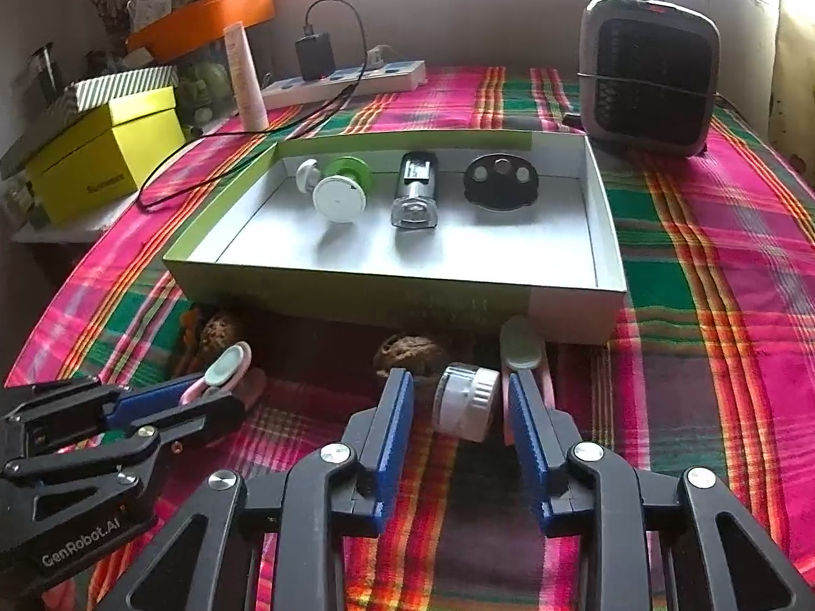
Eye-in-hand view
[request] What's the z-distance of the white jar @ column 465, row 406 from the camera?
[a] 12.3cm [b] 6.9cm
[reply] a
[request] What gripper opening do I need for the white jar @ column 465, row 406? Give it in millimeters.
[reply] 21mm
